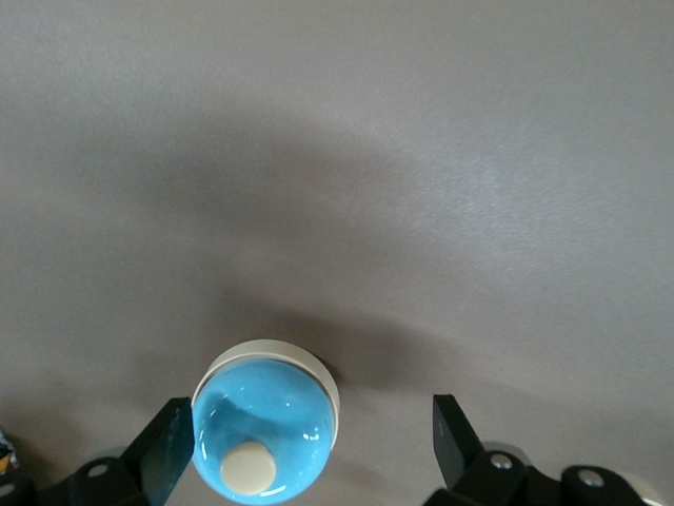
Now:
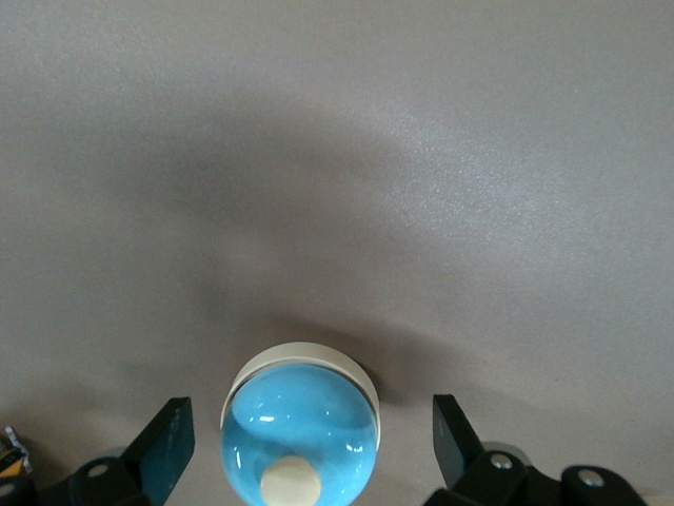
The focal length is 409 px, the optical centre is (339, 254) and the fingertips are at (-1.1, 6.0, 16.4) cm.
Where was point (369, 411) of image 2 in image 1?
[325, 402]
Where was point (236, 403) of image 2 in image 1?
[203, 394]
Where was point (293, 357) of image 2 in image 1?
[256, 353]
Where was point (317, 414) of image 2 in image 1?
[275, 405]
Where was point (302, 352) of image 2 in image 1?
[266, 348]
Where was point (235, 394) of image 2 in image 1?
[203, 387]
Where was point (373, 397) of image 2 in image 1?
[330, 389]
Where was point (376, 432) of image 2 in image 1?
[333, 422]
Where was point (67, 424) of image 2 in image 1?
[52, 421]
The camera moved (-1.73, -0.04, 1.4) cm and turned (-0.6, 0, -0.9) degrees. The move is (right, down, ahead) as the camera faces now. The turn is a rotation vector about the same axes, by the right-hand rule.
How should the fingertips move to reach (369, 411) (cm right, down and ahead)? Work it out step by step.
In image 1: (325, 402)
Lens distortion: small
Without the rotation = (325, 402) rotated by (0.6, 0, 0.9) degrees = (323, 397)
Shift in x = 323 - 369 = -46 px
Pixels from centre = 323 - 339 = -16 px
Depth = (focal length * move right - pixels from centre * move ahead) / shift = (409 * (-1.73) - (-16) * 1.4) / (-46) = (-707.57 - (-22.4)) / (-46) = -685.17 / (-46) = 14.9 cm
Right of the camera = (x - centre x) * depth / focal length = (369 - 339) * 14.9 / 409 = 1.1 cm
Down from the camera = (y - centre y) * depth / focal length = (411 - 254) * 14.9 / 409 = 5.7 cm
Offset = (right, down, depth) - fingertips = (1.1, 5.7, 14.9) - (-1.1, 6.0, 16.4) = (2.2, -0.3, -1.5) cm
Between the fingers? maybe
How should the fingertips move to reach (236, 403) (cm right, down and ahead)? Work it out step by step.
In image 1: (203, 394)
Lens distortion: small
Without the rotation = (203, 394) rotated by (0.6, 0, 0.9) degrees = (201, 387)
Shift in x = 201 - 236 = -35 px
Pixels from centre = 201 - 339 = -138 px
Depth = (focal length * move right - pixels from centre * move ahead) / shift = (409 * (-1.73) - (-138) * 1.4) / (-35) = (-707.57 - (-193.2)) / (-35) = -514.37 / (-35) = 14.7 cm
Right of the camera = (x - centre x) * depth / focal length = (236 - 339) * 14.7 / 409 = -3.7 cm
Down from the camera = (y - centre y) * depth / focal length = (403 - 254) * 14.7 / 409 = 5.4 cm
Offset = (right, down, depth) - fingertips = (-3.7, 5.4, 14.7) - (-1.1, 6.0, 16.4) = (-2.6, -0.6, -1.7) cm
Between the fingers? maybe
